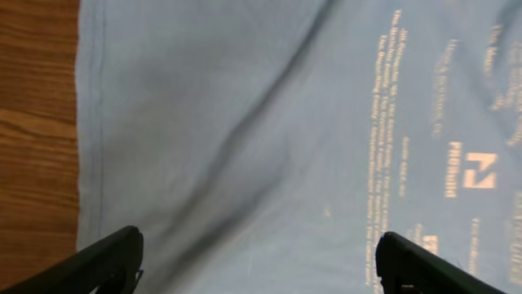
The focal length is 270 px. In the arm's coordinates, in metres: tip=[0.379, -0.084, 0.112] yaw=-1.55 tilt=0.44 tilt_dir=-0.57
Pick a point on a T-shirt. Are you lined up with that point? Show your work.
T-shirt: at (299, 125)
Going straight down, the gripper lands at: (222, 176)
Gap right in the image ≈ 0.064 m
Gap up in the image ≈ 0.041 m
Image right, in the arm's axes = (cos(yaw), sin(yaw)) = (cos(-1.55), sin(-1.55)) = (0.021, -1.000)
Image up, in the arm's axes = (-sin(yaw), cos(yaw)) = (1.000, 0.021)
Move = gap right × image right + gap up × image up = 0.064 × (0.021, -1.000) + 0.041 × (1.000, 0.021) = (0.042, -0.063) m
Target = tip + move = (0.379, -0.084) + (0.042, -0.063) = (0.421, -0.147) m
Length of the move = √(0.042² + (-0.063)²) = 0.076 m
Lined up (within 0.02 m)? 0.076 ≥ 0.02, so no
